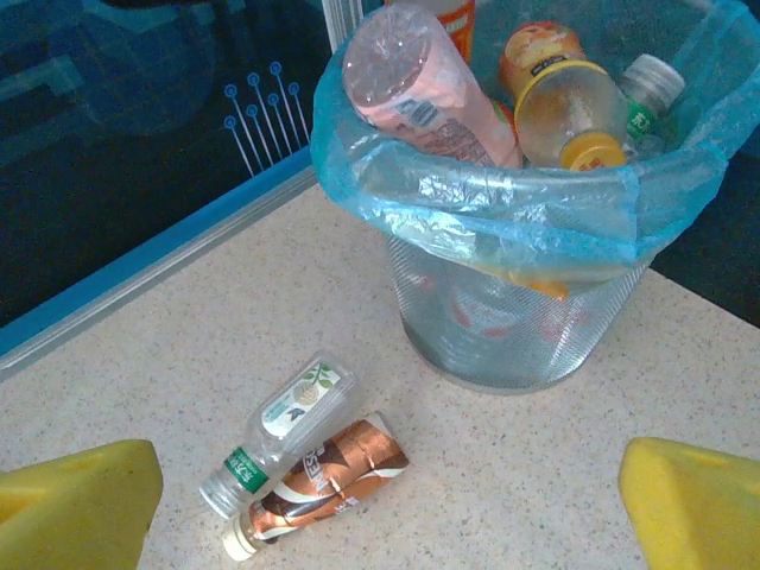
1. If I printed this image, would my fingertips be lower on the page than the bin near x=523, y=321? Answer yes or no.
Yes.
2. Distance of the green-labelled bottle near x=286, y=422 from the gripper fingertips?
Looks like 32.9 cm.
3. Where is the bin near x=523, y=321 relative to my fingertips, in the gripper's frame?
The hand-frame displacement from the fingertips to the bin near x=523, y=321 is 10.2 cm right, 10.1 cm down and 23.1 cm forward.
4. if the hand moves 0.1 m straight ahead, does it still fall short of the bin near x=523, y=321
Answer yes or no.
yes
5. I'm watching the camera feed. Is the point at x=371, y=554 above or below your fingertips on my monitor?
The point at x=371, y=554 appears below the fingertips in the photo.
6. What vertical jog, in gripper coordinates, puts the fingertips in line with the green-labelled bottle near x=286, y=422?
The TCP, moving up or down in the gripper frame to center on the green-labelled bottle near x=286, y=422, needs to go 20.8 cm down.
